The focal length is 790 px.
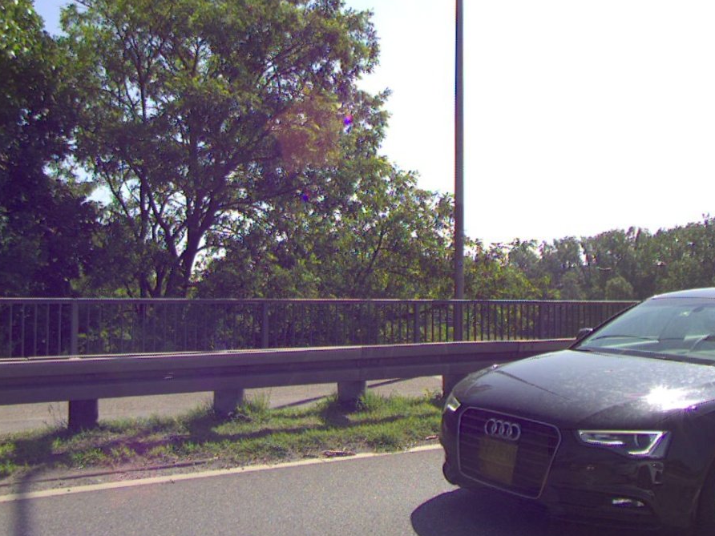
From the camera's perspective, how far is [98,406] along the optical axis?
7.24m

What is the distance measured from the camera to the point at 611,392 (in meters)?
5.05

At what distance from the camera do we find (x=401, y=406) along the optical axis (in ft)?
24.2

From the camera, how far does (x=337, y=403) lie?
742 centimetres

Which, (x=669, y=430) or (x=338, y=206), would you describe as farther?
(x=338, y=206)

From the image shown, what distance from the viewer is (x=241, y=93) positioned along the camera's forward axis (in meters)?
11.6

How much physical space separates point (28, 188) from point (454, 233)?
685cm

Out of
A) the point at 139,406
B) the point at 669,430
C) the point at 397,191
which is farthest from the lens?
the point at 397,191

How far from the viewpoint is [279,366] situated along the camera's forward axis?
674cm

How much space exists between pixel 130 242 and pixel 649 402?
10.9 m

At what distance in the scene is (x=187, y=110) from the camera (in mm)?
12144

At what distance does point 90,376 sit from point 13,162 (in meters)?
7.12

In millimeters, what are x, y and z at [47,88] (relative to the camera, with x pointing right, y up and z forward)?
(-4969, 2774, 12174)

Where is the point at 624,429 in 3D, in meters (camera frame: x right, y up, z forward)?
(1.59, -0.94, 5.02)

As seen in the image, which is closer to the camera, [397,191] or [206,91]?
[206,91]

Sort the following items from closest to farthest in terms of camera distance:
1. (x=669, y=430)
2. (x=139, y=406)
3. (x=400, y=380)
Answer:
(x=669, y=430)
(x=139, y=406)
(x=400, y=380)

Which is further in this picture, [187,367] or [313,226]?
[313,226]

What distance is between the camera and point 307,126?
1251 cm

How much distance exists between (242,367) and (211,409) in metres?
0.49

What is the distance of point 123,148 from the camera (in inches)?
564

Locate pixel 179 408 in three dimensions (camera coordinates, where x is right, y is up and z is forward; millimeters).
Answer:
(-1551, -1173, 6722)

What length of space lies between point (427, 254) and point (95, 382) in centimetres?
769

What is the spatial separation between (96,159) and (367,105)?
6.10 metres
